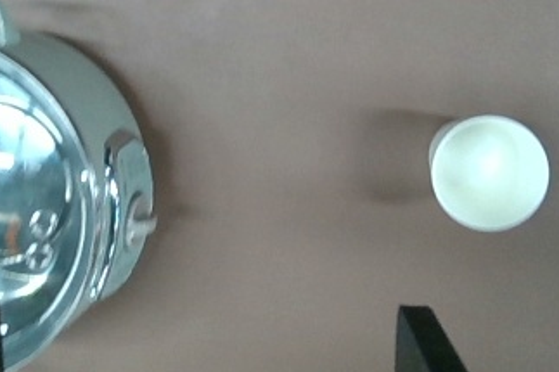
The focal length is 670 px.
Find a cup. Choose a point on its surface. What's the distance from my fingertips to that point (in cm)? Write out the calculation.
Where the fingertips would meet: at (198, 342), depth ~ 16.4 cm
Cup: at (490, 168), depth ~ 46.7 cm
Ahead = object depth - fingertip depth = 46.7 - 16.4 = 30.3 cm
Right of the fingertips ~ 18.4 cm
Down from the fingertips ~ -0.6 cm
Straight-line distance = sqrt(ahead**2 + right**2 + down**2) = sqrt(30.3**2 + 18.4**2 + (-0.6)**2) = 35.5 cm
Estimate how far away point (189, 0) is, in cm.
55.3
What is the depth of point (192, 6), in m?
0.553
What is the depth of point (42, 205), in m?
0.506
